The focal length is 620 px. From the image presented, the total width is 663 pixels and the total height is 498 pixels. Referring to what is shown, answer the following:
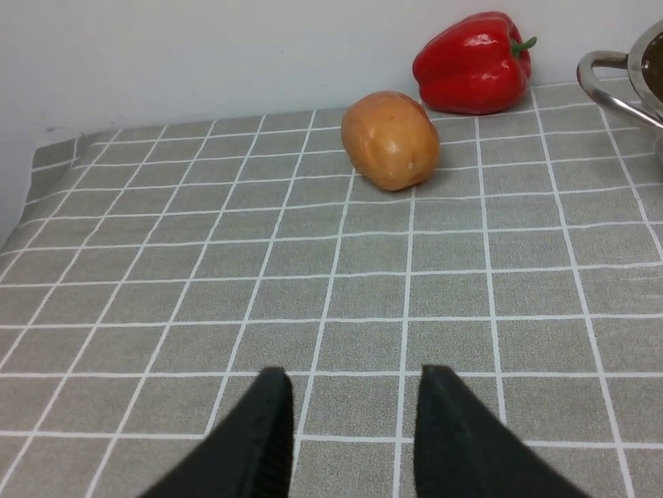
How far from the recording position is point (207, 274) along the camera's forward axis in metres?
0.377

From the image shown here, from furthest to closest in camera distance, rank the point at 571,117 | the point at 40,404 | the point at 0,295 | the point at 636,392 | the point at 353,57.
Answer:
1. the point at 353,57
2. the point at 571,117
3. the point at 0,295
4. the point at 40,404
5. the point at 636,392

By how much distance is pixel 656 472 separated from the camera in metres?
0.240

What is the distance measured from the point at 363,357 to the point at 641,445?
12.6 centimetres

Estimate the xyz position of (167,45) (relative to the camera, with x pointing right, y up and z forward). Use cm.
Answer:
(-13.1, 16.2, 50.4)

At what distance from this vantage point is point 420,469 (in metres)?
0.110

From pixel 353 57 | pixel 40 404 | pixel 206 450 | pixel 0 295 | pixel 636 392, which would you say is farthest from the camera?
pixel 353 57

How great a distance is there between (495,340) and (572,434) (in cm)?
5.9

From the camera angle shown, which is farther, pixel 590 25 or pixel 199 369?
pixel 590 25

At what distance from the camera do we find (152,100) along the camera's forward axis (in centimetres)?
53.4

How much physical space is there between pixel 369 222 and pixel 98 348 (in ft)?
0.571

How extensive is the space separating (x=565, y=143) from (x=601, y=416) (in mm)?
226

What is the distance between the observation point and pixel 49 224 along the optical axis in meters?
0.445

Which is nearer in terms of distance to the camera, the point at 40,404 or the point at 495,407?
the point at 495,407

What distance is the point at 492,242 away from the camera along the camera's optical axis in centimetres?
36.1

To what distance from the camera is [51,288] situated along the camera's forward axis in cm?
38.9

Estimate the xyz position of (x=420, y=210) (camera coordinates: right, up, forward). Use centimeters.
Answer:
(5.6, 2.4, 39.5)

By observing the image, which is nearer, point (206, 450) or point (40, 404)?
point (206, 450)

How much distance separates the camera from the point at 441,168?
428mm

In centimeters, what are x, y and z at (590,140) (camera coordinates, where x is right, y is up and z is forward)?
(17.8, 7.5, 42.9)

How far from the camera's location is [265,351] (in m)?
0.321

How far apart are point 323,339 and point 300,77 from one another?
10.74 inches

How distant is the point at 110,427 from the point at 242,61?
1.049 ft
